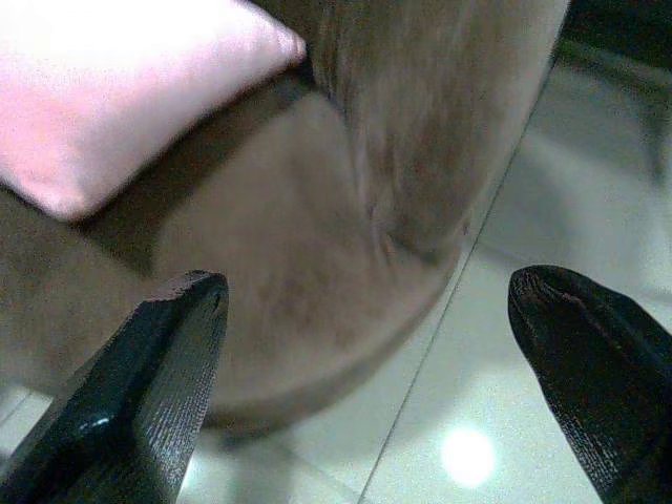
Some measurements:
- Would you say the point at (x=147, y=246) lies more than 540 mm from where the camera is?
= No
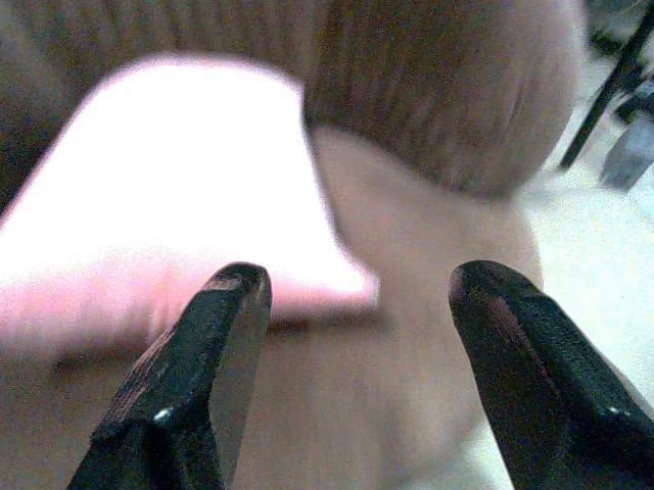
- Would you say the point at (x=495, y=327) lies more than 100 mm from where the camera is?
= No
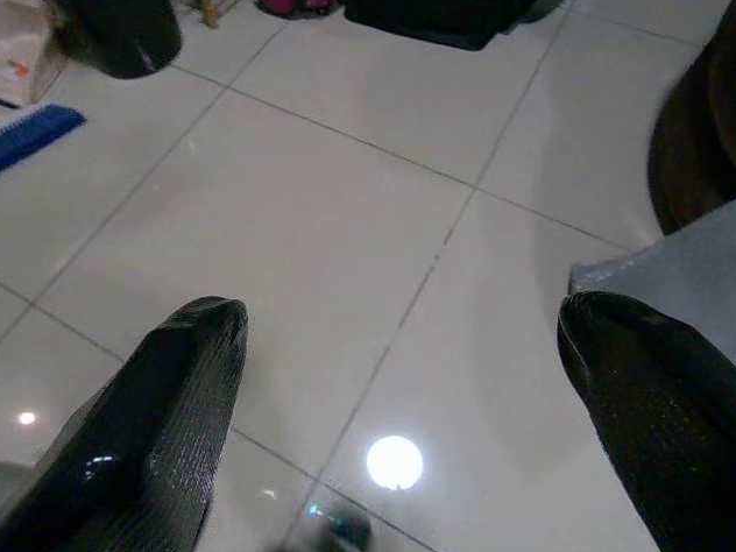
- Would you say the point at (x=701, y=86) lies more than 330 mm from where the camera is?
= Yes
